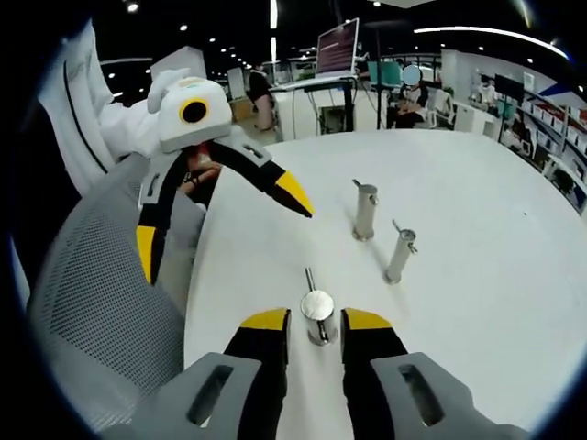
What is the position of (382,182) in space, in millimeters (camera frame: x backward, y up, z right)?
(-309, 70, 132)

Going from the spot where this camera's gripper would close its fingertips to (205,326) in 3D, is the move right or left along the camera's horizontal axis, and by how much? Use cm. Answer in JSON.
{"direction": "left", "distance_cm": 10.4}

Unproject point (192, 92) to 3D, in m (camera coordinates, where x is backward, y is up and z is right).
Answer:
(-0.113, 0.110, -0.095)

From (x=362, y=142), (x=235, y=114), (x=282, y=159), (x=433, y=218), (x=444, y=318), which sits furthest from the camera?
(x=235, y=114)

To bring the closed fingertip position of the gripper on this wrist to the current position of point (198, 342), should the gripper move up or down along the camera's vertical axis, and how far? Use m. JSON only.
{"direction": "down", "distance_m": 0.055}

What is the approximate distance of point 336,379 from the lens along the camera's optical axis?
0.115 m

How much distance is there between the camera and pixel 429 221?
0.228 m

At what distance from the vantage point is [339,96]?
5.447ft

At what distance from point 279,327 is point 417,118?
2550mm

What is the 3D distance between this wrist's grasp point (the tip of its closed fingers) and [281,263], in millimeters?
93

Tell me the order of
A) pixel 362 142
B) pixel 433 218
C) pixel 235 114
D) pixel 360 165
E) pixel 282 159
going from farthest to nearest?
pixel 235 114
pixel 362 142
pixel 282 159
pixel 360 165
pixel 433 218

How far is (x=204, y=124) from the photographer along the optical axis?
146 millimetres

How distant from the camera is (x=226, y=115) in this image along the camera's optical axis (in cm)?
15.5

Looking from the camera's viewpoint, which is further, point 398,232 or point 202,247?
point 202,247

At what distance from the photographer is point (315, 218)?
0.260m

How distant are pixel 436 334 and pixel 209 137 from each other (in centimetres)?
28.7

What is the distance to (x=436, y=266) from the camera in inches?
6.96

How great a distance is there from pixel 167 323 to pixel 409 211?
34.5 centimetres

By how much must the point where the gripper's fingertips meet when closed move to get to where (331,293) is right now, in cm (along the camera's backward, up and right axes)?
(-5.0, -0.5, 2.1)

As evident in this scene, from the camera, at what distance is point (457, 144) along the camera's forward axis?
45.8cm

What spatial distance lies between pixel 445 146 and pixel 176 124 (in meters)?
0.632

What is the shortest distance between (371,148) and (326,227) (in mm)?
291

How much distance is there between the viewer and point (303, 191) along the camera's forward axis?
185 millimetres

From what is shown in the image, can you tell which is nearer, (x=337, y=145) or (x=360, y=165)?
(x=360, y=165)

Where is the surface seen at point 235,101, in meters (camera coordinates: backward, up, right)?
(-4.078, 3.183, -1.828)

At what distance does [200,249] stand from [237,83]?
18.039 ft
